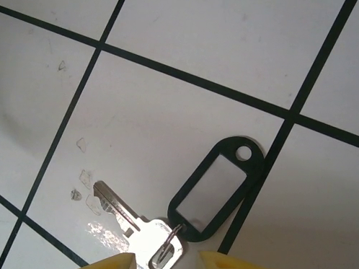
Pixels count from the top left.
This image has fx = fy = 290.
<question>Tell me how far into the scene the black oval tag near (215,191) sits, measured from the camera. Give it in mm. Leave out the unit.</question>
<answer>117</answer>
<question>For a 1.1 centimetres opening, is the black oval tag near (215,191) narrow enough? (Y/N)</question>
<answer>N</answer>
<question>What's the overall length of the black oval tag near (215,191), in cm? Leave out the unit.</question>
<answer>4.9</answer>
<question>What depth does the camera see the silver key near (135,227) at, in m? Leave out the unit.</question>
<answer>0.128</answer>
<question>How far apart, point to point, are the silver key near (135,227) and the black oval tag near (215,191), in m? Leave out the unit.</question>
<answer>0.040</answer>
